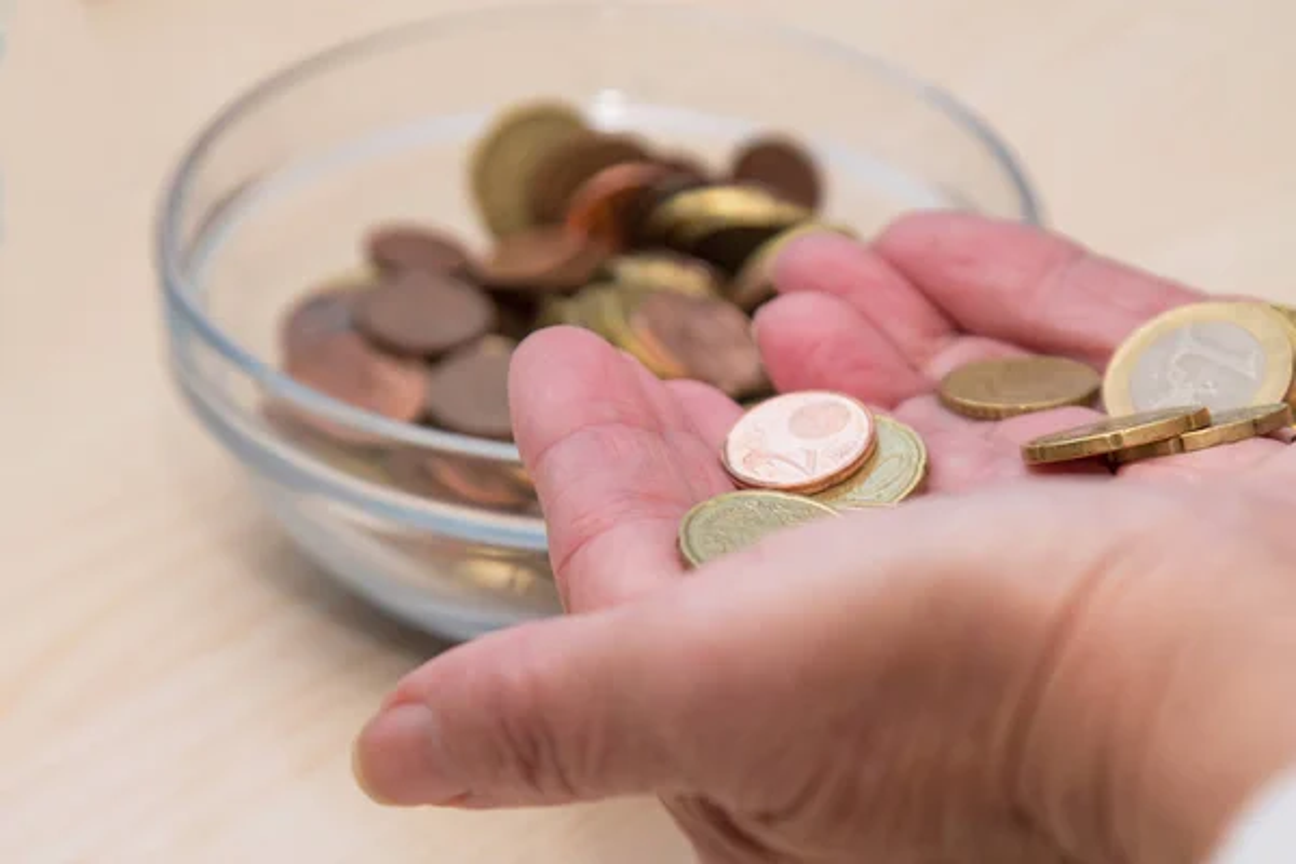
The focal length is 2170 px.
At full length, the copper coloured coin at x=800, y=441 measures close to 0.019 m.
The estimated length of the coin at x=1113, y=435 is 0.022 m.
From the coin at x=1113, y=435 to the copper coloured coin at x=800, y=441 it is 0.040 m.
